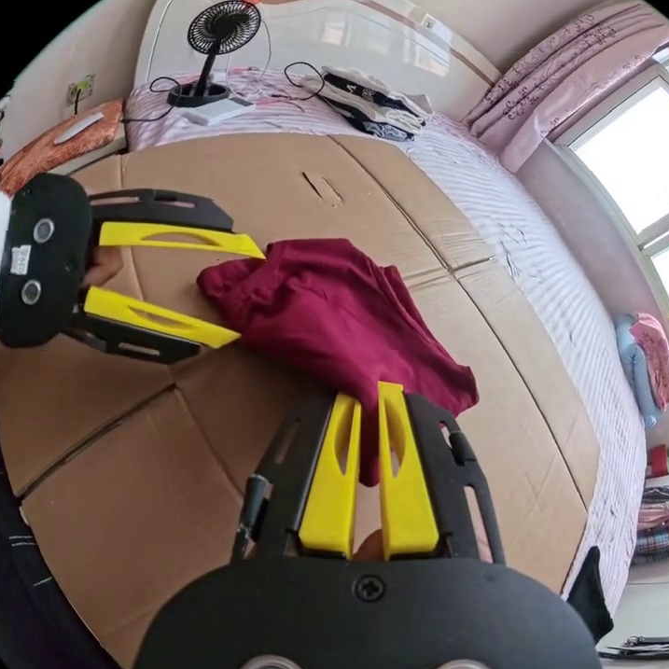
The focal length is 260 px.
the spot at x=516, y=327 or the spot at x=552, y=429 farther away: the spot at x=516, y=327
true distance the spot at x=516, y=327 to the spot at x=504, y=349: 11.0 cm
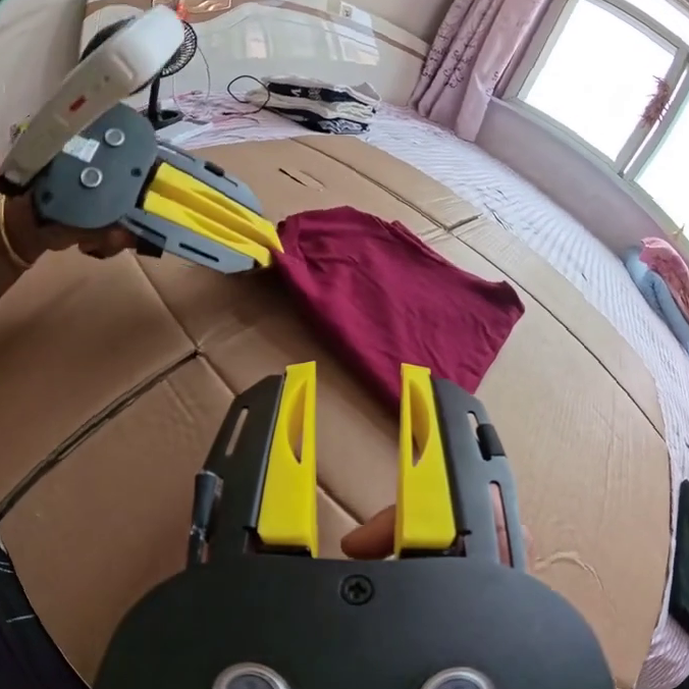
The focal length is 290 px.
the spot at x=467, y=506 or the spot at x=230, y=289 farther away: the spot at x=230, y=289
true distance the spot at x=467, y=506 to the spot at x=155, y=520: 21.5 cm
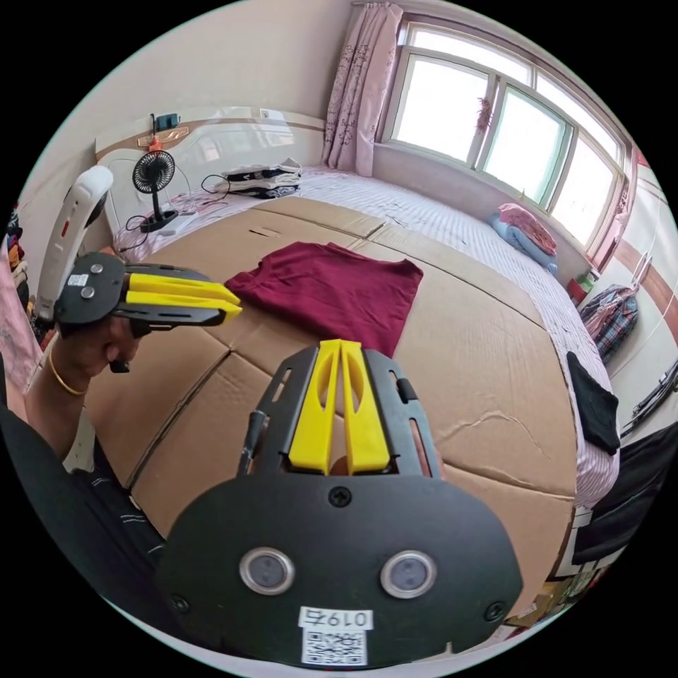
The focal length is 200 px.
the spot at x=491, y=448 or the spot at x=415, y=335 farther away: the spot at x=415, y=335
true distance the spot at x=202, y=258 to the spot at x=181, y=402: 39.8 cm
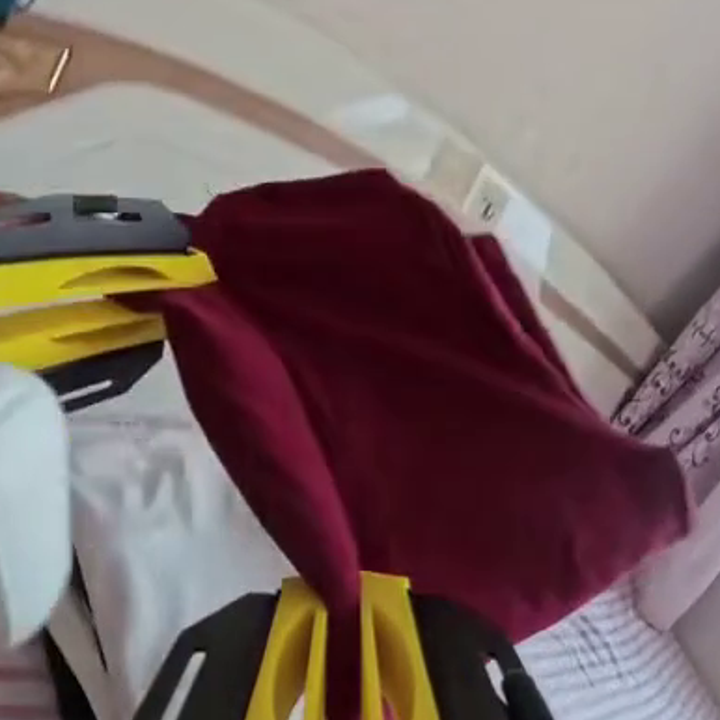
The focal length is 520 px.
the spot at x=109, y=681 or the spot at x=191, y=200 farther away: the spot at x=191, y=200
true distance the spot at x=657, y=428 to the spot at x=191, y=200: 138.5 cm
